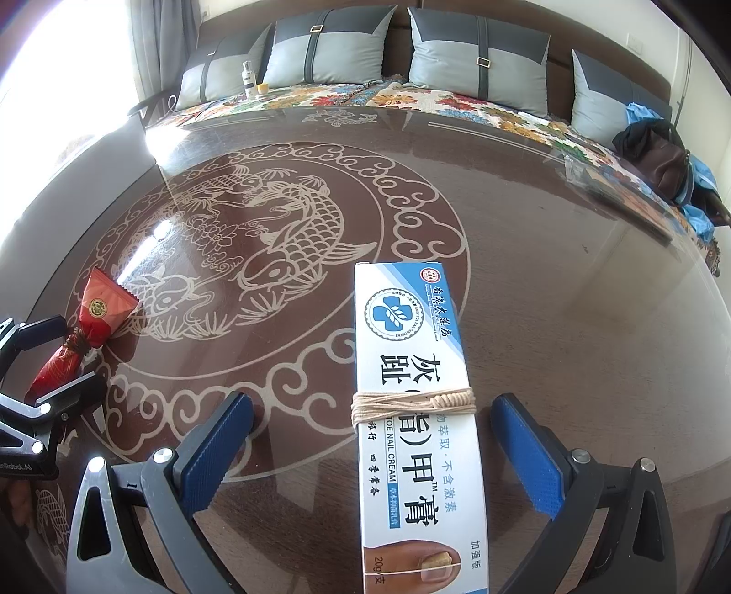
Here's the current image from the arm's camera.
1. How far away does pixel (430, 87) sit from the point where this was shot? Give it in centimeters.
78.0 centimeters
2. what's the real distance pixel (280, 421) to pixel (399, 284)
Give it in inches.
3.1 inches
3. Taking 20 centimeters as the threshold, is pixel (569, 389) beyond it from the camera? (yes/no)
no
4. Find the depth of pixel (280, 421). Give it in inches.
4.3 inches
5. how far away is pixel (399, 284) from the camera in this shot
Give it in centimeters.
11.9 centimeters
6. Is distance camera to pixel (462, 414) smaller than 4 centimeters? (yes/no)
no
